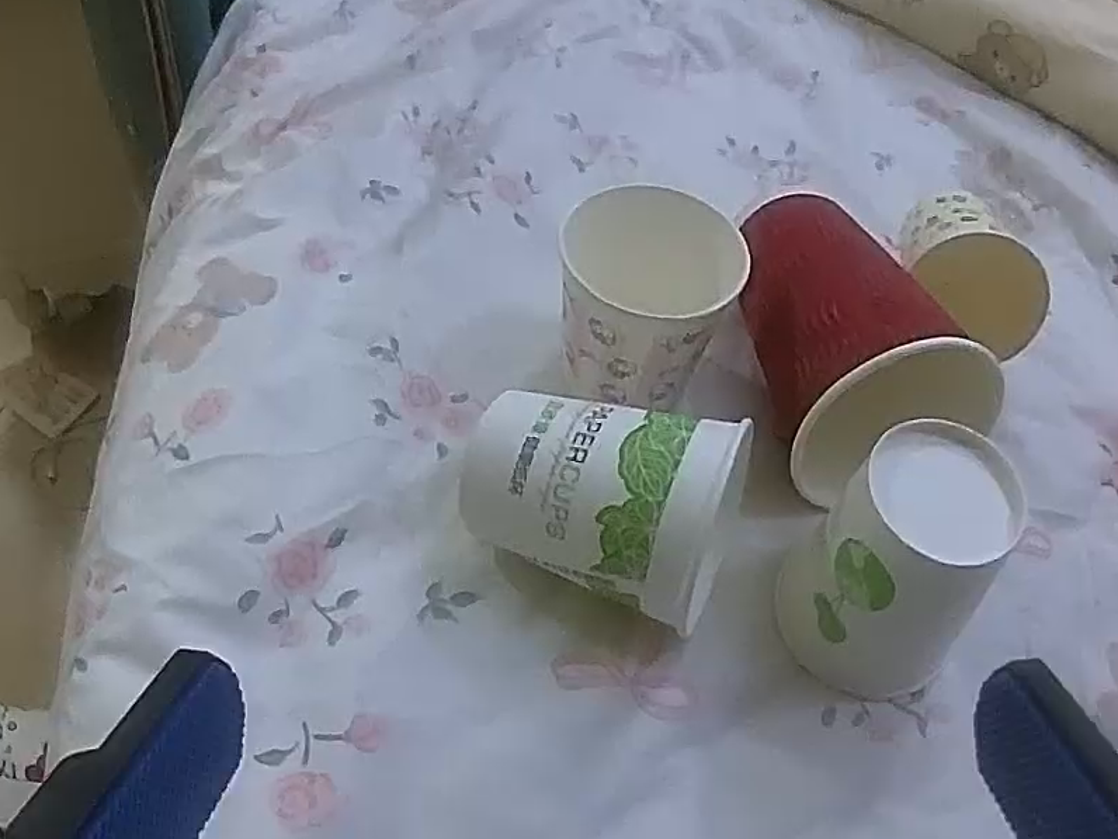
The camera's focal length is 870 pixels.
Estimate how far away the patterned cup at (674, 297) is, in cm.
30.5
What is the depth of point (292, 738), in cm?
23.9
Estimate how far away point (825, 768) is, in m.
0.263
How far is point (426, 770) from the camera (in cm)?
24.4
